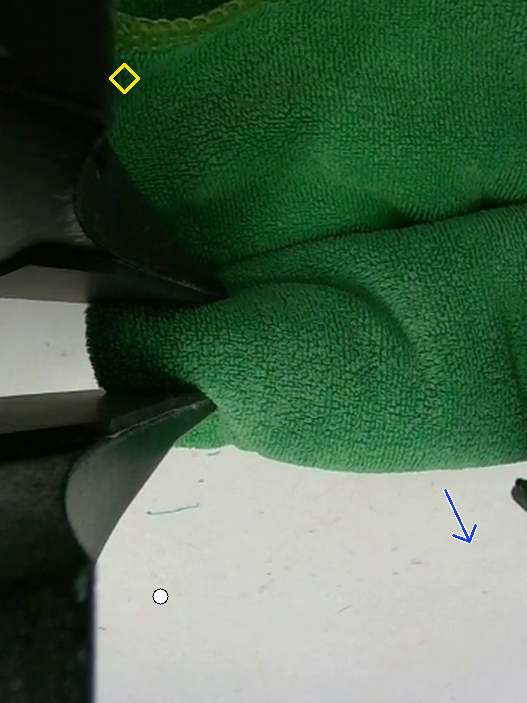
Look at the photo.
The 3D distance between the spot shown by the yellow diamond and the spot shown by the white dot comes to 273 millimeters.
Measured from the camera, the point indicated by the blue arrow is 293 millimeters away.
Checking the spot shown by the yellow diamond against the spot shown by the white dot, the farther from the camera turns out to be the spot shown by the white dot.
